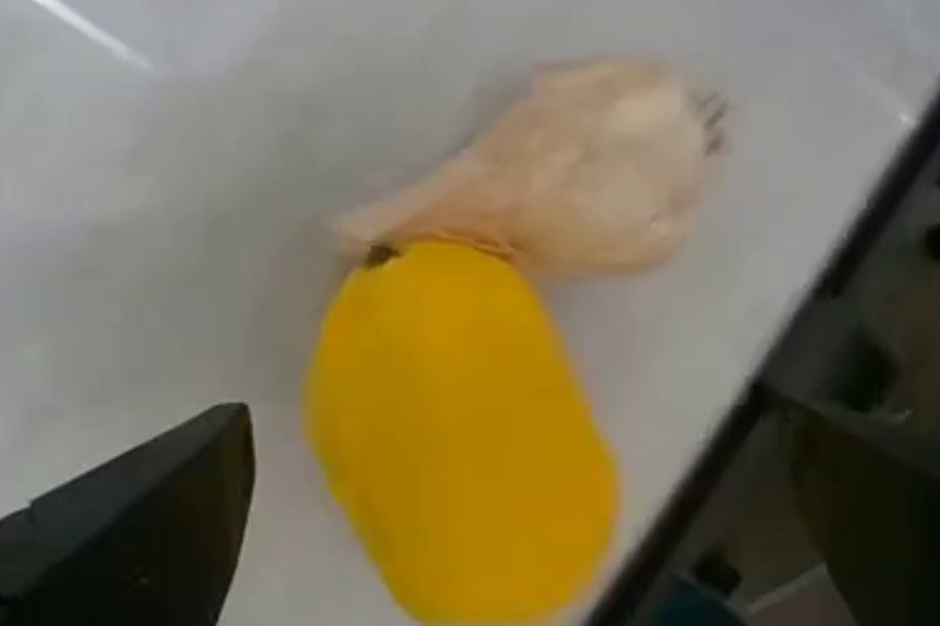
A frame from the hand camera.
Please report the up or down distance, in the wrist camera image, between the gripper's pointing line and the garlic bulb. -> 2.6 cm up
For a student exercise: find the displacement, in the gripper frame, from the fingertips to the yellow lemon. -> 0.7 cm left, 1.3 cm down, 2.1 cm forward
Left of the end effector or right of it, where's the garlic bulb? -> right
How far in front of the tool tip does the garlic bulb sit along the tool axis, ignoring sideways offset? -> 3.9 cm
